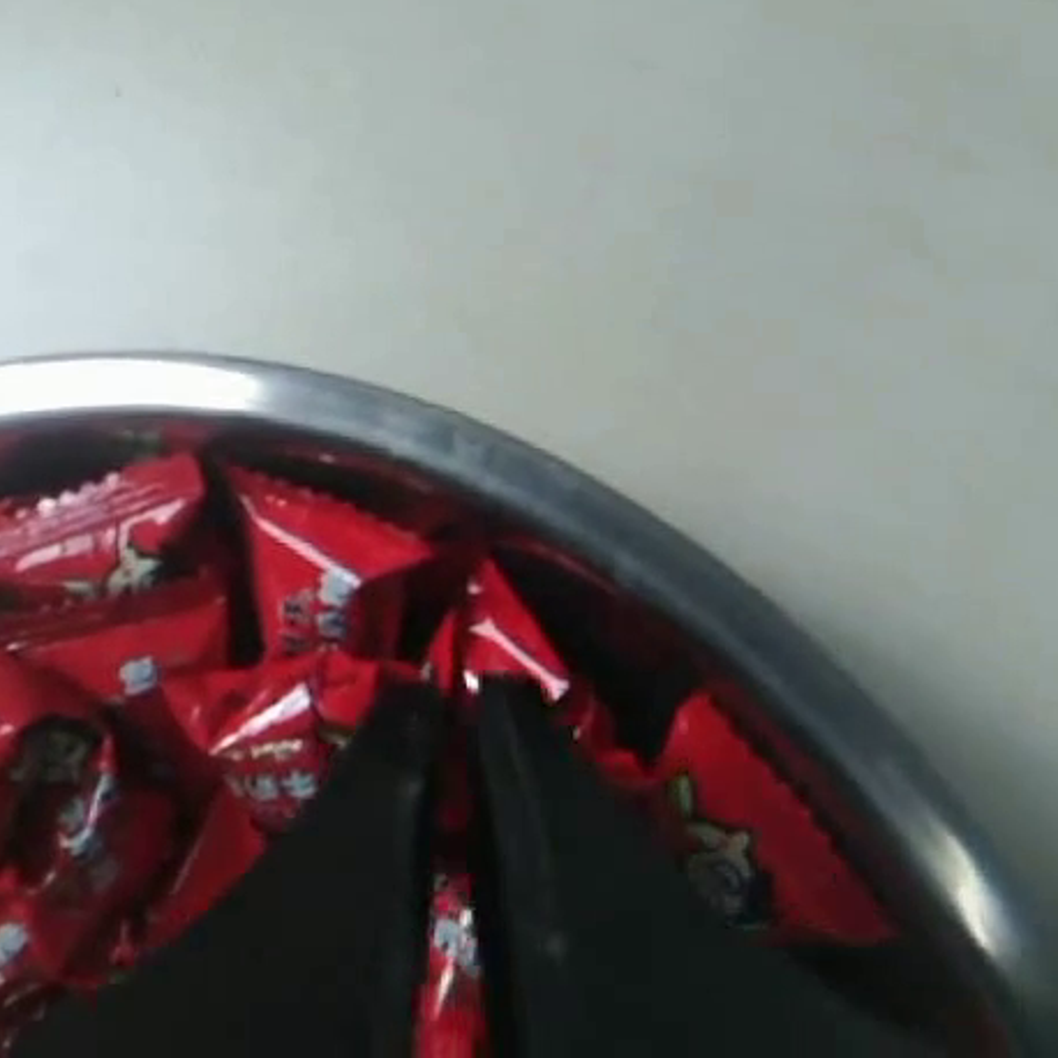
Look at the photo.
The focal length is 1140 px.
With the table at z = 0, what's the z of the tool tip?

3.7 centimetres.

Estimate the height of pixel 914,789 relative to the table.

3.8 centimetres.

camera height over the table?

15.8 centimetres.

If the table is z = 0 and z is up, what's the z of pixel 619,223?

0.0 centimetres.

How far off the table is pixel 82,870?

2.8 centimetres.

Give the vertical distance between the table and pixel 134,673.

2.8 centimetres.

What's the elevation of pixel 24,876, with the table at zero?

2.9 centimetres.

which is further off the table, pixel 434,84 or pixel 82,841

Pixel 82,841.

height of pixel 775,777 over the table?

3.0 centimetres.

